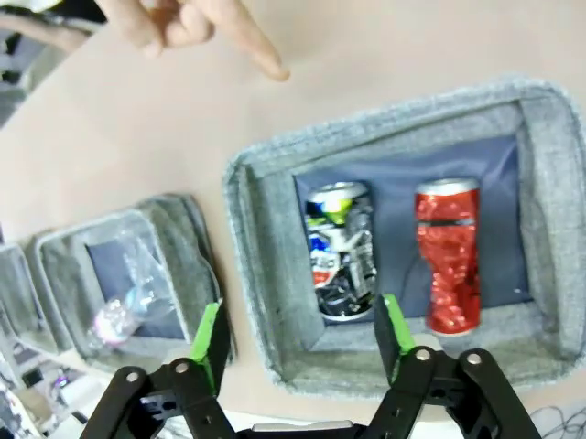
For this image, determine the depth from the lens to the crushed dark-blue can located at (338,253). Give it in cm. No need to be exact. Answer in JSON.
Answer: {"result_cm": 28}
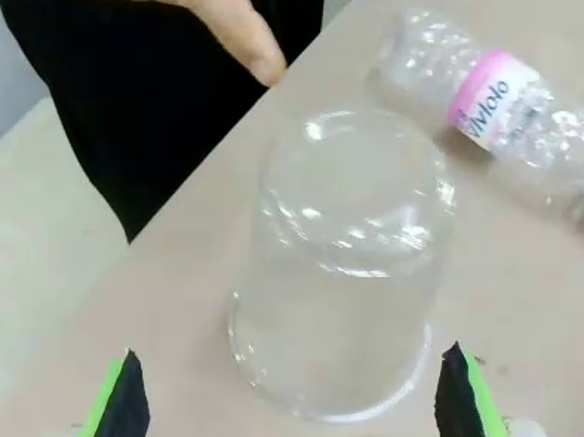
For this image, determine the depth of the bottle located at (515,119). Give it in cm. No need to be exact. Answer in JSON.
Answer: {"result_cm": 26}
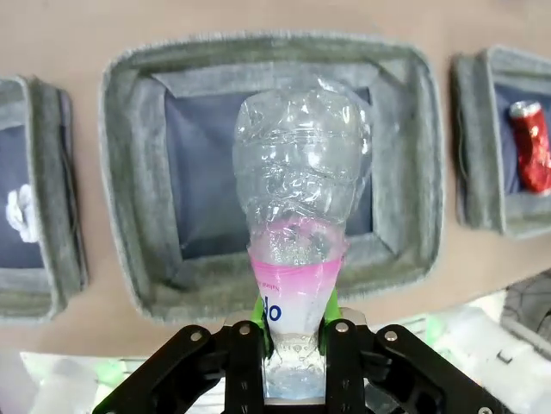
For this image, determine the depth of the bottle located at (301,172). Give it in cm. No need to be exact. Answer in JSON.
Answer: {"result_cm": 11}
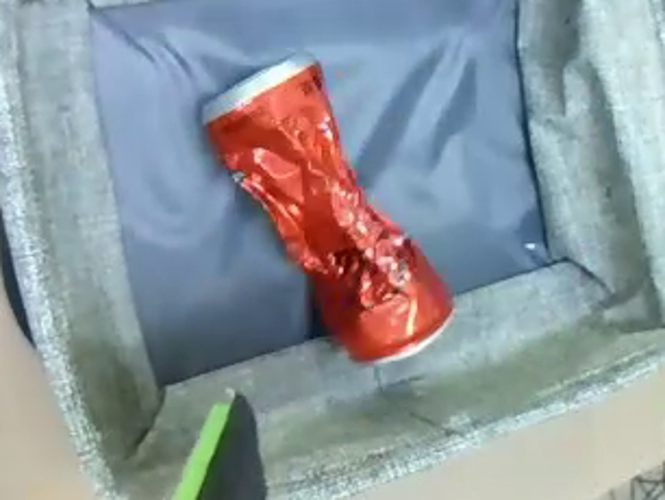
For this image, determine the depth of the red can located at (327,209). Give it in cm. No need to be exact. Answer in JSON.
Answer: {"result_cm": 30}
